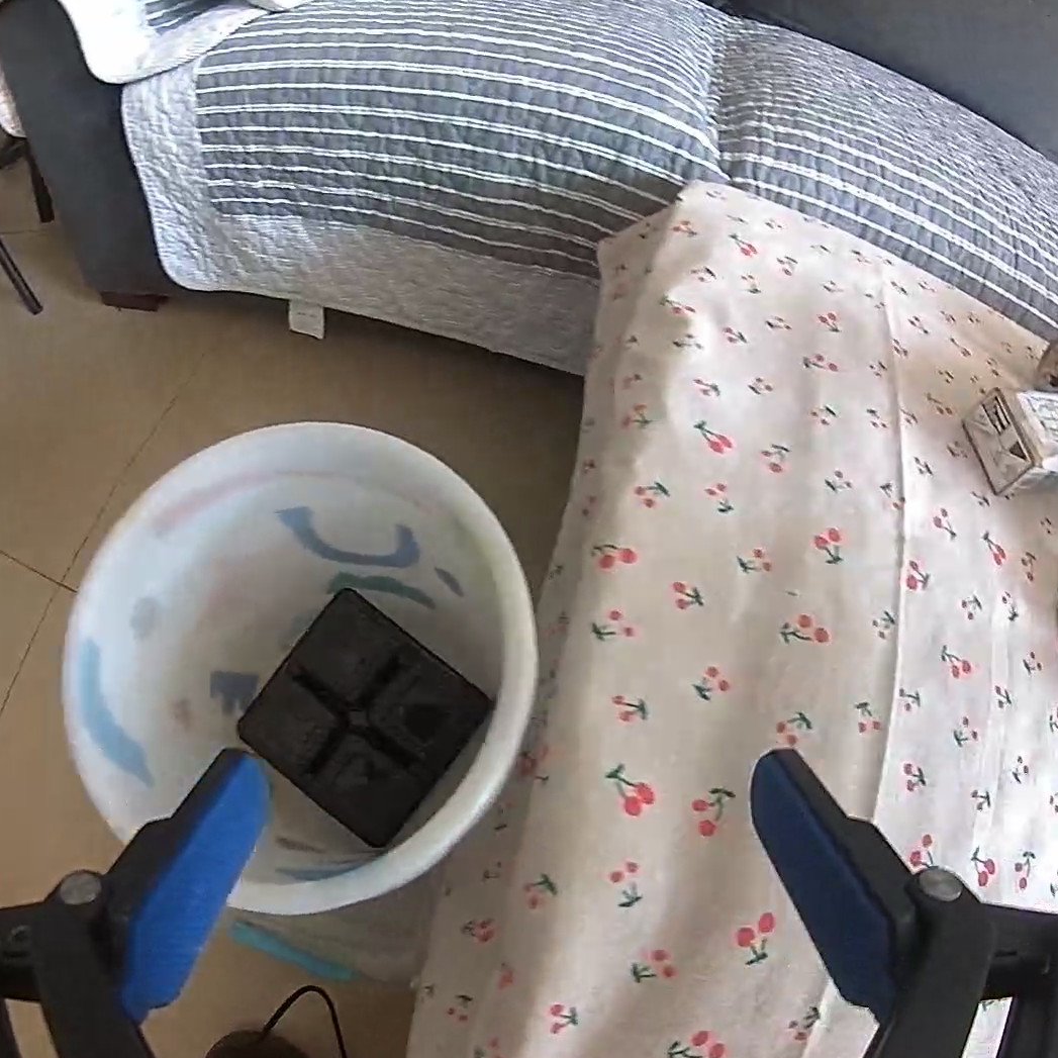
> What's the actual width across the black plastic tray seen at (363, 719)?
About 0.102 m.
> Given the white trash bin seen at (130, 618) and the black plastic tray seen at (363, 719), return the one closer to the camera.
The white trash bin is in front.
